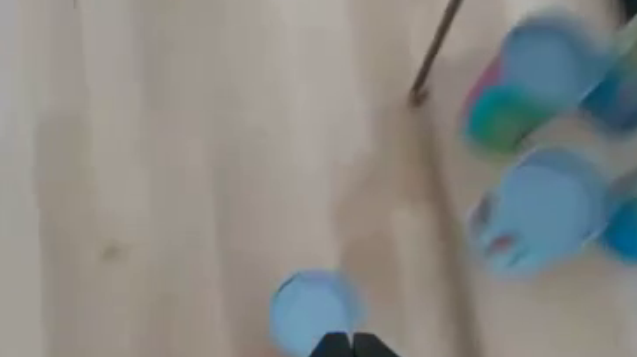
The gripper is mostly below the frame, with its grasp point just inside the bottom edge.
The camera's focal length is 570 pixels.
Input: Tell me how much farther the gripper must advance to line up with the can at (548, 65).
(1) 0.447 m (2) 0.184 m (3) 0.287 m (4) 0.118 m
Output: 3
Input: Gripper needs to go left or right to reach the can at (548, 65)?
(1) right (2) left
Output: 1
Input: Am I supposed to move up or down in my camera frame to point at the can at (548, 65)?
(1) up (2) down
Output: 1
